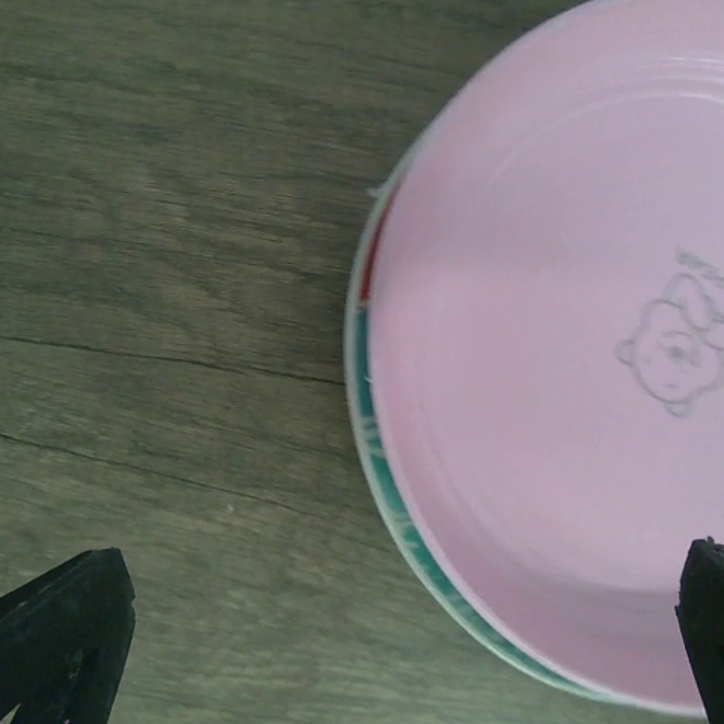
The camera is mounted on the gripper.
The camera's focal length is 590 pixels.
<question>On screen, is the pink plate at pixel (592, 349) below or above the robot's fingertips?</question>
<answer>above</answer>
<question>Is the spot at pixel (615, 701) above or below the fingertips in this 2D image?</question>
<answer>below</answer>
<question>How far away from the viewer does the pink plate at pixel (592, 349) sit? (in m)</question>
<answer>0.178</answer>
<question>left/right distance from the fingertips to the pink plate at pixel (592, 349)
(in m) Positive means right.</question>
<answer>+0.057</answer>
